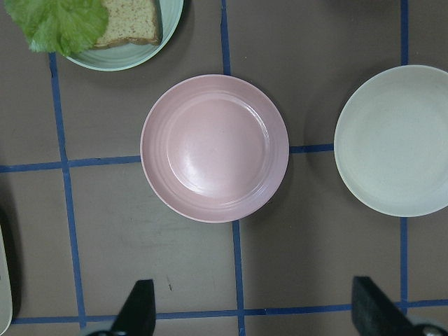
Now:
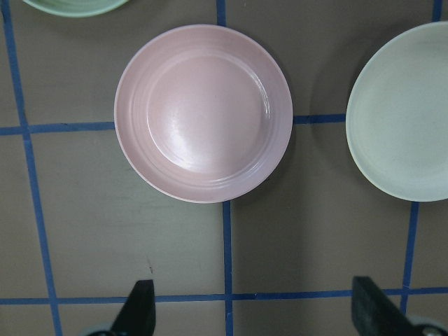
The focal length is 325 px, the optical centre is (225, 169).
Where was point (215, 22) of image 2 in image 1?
[222, 72]
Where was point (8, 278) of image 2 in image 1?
[42, 298]
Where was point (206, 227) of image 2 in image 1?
[218, 246]
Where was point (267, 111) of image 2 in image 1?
[267, 143]
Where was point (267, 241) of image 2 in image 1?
[273, 257]
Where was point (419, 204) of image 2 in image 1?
[407, 220]
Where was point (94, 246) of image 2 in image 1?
[120, 266]
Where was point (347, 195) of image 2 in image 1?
[342, 214]
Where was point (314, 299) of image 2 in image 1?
[320, 313]
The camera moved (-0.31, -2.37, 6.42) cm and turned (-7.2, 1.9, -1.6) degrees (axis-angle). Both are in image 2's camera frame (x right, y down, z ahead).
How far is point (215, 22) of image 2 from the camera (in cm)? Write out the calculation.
Match in image 1: (222, 72)
Lens distortion: small
Corrected for the turn = (222, 72) rotated by (7.2, -1.9, 1.6) degrees = (214, 25)
Disparity in y = 25 - 22 = 3 px, too small to triangulate
Depth: about 36.8 cm
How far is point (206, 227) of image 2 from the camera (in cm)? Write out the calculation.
Match in image 1: (218, 246)
Lens distortion: small
Corrected for the turn = (218, 246) rotated by (7.2, -1.9, 1.6) degrees = (206, 204)
Disparity in y = 204 - 227 = -23 px
Pixels from centre = 204 - 169 = 35 px
Depth = (focal length * move down - pixels from centre * move ahead) / disparity = (325 * (-2.37) - 35 * 6.42) / (-23) = (-770.25 - 224.7) / (-23) = -994.95 / (-23) = 43.3 cm
